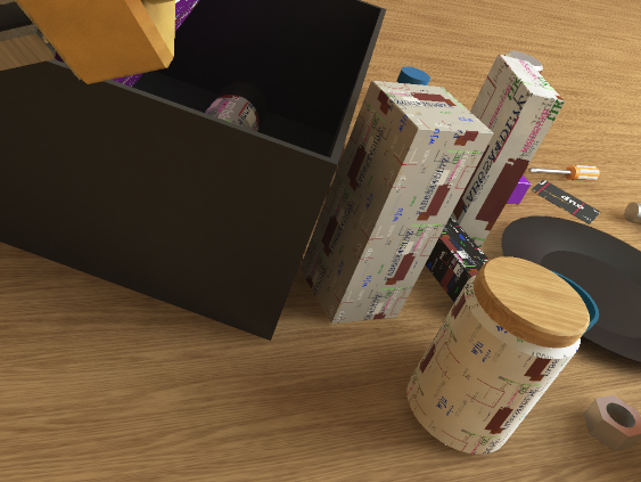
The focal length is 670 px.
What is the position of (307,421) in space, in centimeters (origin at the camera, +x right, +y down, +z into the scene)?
(-1.0, 13.1, 48.6)

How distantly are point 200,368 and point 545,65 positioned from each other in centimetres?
117.6

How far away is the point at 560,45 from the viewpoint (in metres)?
1.598

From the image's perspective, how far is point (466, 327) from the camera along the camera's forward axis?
0.465 metres

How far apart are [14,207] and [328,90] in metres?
0.439

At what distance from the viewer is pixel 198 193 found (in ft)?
1.552

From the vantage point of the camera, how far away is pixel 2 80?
449mm

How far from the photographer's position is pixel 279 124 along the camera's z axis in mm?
840

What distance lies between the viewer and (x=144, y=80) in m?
0.825

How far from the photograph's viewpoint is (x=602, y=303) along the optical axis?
2.412ft

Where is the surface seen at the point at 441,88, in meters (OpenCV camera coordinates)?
(0.096, -0.123, 0.547)

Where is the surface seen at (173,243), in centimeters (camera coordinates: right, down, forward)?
(-11.2, 0.2, 50.1)

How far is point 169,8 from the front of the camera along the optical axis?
1.054 feet

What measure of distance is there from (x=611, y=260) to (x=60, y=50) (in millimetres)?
698

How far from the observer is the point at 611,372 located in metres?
0.650

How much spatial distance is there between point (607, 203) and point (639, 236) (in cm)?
7.3
